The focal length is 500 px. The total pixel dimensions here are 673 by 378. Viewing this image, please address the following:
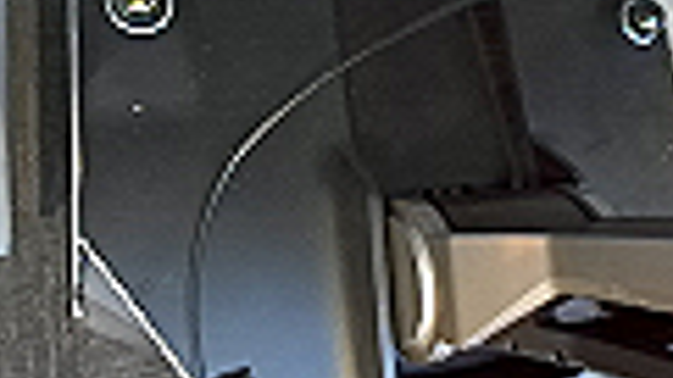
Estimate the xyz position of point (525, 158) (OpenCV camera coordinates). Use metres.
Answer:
(0.190, -0.031, 0.511)

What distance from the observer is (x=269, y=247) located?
0.401 meters

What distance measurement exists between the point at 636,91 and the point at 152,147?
1.702 feet

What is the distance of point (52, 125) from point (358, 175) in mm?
442

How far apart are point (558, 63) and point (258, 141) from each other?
0.341 meters

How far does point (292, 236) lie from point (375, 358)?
117 millimetres

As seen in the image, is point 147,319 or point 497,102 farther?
point 497,102

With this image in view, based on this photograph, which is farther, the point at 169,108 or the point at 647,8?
the point at 647,8

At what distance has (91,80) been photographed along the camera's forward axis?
38.2cm

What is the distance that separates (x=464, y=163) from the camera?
1.664 ft

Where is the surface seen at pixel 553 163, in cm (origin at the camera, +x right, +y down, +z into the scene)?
(21.6, -2.5, 50.6)

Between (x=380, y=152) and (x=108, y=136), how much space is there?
241 millimetres

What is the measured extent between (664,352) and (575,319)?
0.191ft

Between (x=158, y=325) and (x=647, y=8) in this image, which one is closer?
(x=158, y=325)

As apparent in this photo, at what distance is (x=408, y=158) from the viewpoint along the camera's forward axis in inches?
19.21

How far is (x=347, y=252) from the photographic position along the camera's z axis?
409 mm

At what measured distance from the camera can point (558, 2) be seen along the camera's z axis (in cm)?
55.9

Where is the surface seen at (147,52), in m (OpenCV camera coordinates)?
(-0.154, -0.112, 0.400)

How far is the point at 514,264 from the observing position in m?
0.286

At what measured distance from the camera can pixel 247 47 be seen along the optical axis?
43.1cm

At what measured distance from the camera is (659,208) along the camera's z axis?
543 mm
